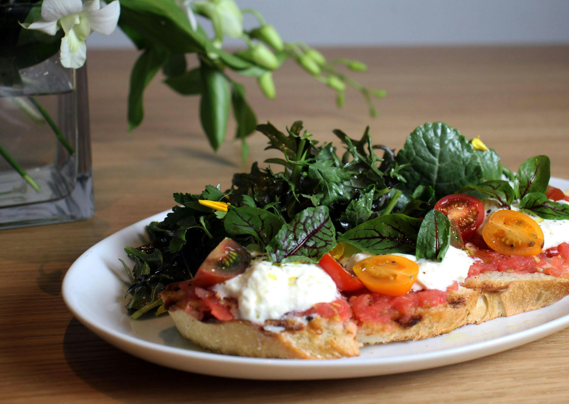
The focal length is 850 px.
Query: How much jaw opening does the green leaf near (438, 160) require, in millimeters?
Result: 47 millimetres
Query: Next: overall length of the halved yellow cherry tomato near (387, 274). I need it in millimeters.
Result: 27 millimetres
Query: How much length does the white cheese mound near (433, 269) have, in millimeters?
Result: 54 millimetres
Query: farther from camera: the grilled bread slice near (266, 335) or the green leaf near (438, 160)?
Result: the green leaf
